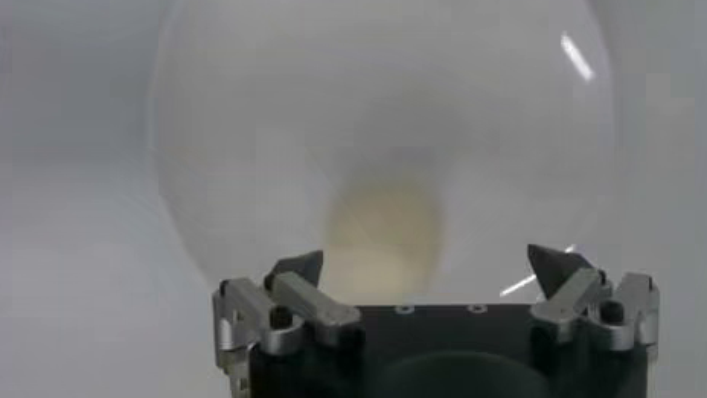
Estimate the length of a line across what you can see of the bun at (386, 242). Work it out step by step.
True span ≈ 8.5 cm
Edge pixels: (325, 242), (442, 242)
Span in the image = 442 − 325 = 117 px
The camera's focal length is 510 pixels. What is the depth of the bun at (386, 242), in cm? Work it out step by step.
Distance = focal length × true span / span in the image = 510 × 8.5 / 117 = 37.1 cm
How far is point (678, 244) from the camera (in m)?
0.45
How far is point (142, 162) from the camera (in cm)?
31.6
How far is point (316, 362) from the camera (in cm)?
14.1
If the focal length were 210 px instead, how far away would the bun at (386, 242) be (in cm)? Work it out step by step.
Distance = focal length × true span / span in the image = 210 × 8.5 / 117 = 15.3 cm
